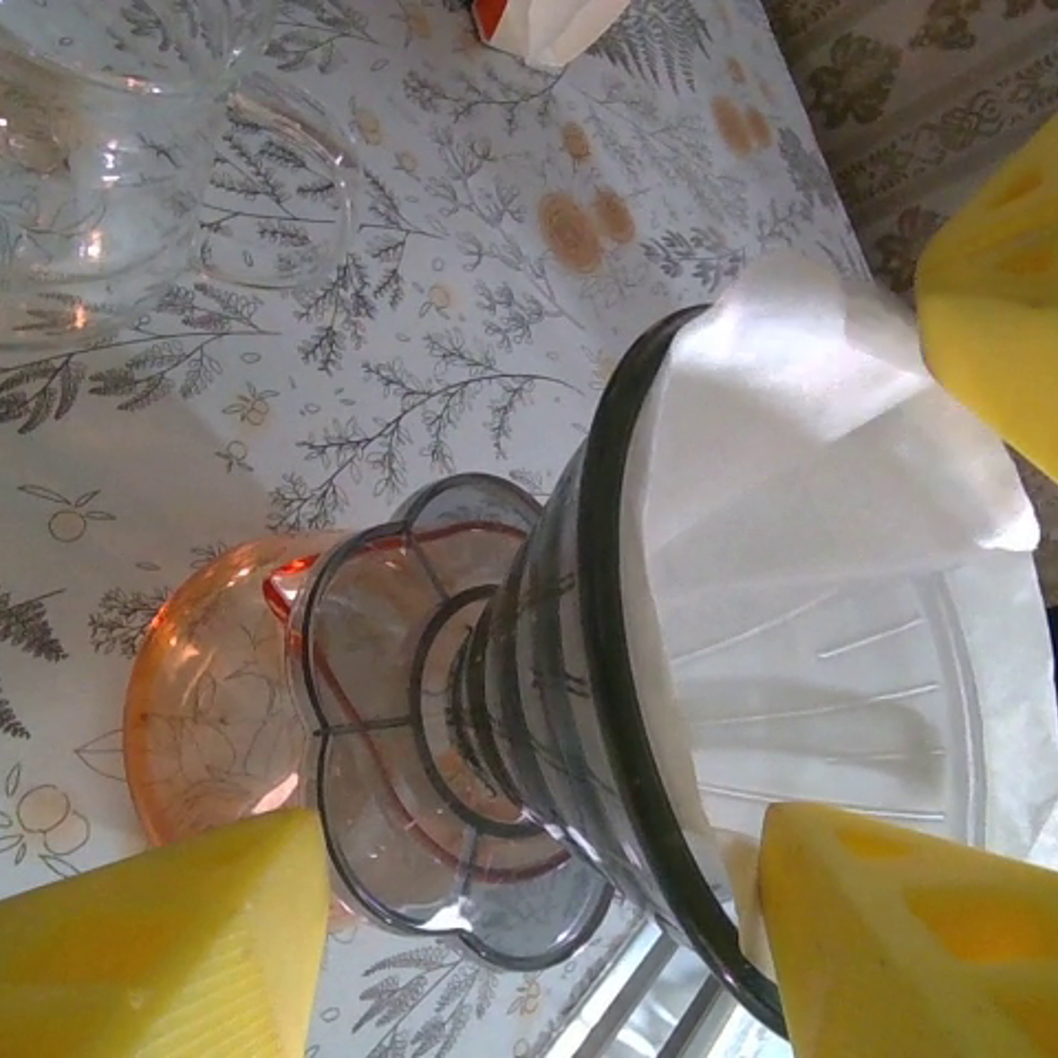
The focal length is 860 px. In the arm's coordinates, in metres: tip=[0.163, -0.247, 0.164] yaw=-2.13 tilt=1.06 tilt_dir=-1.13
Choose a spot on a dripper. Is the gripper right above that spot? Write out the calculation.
Dripper: pixel (554, 629)
Going straight down, the gripper lands at: (544, 844)
Gap right in the image: about 0.000 m
Gap up in the image: about 0.023 m
Image right, in the arm's axes = (cos(yaw), sin(yaw)) = (cos(-2.13), sin(-2.13)) = (-0.531, -0.848)
Image up, in the arm's axes = (-sin(yaw), cos(yaw)) = (0.848, -0.531)
Move = gap right * image right + gap up * image up = 0.000 * (-0.531, -0.848) + 0.023 * (0.848, -0.531) = (0.020, -0.012) m
New position = tip + move = (0.163, -0.247) + (0.020, -0.012) = (0.183, -0.259) m
Length of the move = sqrt(0.020^2 + (-0.012)^2) = 0.023 m
Lined up (within 0.02 m)? 0.023 >= 0.02, so no
